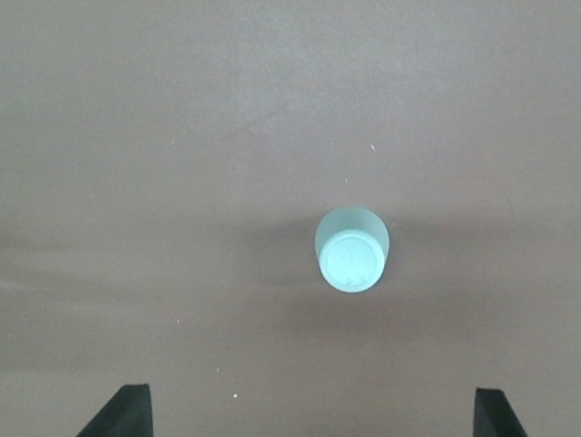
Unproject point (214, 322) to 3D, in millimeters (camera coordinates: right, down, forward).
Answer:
(-77, 108, 586)

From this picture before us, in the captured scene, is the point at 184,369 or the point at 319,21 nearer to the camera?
the point at 319,21

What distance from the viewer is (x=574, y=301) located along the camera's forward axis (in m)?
0.540

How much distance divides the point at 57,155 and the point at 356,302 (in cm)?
33.5

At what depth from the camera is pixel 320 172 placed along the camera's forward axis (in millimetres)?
548

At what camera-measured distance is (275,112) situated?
543 mm

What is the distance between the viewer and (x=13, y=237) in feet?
1.948

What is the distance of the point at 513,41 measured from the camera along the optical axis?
0.505 m

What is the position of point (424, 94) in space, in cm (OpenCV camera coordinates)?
(13.1, -12.2, 52.3)

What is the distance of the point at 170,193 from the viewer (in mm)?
568

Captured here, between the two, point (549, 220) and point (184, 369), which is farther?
point (184, 369)

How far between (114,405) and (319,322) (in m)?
0.440

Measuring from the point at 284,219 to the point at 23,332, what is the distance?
301 millimetres

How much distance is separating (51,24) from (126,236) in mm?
217

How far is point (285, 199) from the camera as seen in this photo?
0.556 meters

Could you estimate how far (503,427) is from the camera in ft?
0.399

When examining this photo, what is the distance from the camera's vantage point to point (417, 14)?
512 millimetres

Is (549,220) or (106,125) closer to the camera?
(549,220)

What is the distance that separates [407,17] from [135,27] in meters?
0.263

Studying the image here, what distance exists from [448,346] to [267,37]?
14.29 inches

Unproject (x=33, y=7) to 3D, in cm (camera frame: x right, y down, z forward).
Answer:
(-24.7, -20.4, 55.2)
